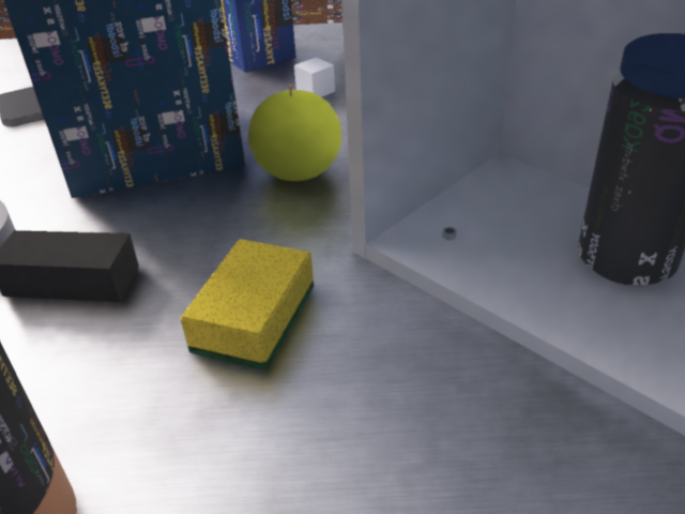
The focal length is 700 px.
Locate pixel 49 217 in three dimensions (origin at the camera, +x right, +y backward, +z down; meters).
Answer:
(-0.246, -0.588, -0.033)

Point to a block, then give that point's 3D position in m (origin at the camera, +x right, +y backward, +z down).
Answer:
[64,265], at (-0.193, -0.486, 0.006)

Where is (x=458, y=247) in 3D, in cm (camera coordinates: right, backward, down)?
(8.5, -51.0, -0.7)

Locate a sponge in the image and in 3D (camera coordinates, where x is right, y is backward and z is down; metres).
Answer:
(248, 304), at (-0.059, -0.444, 0.030)

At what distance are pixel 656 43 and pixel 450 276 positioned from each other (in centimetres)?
19.3

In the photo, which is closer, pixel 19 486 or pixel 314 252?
pixel 19 486

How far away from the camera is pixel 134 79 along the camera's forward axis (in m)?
0.56

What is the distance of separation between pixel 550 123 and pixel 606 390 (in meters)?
0.24

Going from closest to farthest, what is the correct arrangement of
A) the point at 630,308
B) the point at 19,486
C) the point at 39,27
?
the point at 19,486 → the point at 630,308 → the point at 39,27

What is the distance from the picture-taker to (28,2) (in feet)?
1.67

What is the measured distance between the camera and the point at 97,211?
1.943 ft

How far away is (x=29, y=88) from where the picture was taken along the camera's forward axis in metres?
0.78

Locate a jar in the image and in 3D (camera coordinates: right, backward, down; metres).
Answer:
(656,154), at (0.182, -0.403, -0.059)

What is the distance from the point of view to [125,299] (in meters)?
0.50

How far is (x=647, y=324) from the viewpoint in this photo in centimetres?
44.0

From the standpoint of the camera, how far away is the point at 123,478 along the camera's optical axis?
38.5cm

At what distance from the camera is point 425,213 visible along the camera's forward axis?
546 millimetres

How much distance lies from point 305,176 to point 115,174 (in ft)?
0.55

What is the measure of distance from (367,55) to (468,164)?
0.18m

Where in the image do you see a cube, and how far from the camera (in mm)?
[315, 76], 727 mm
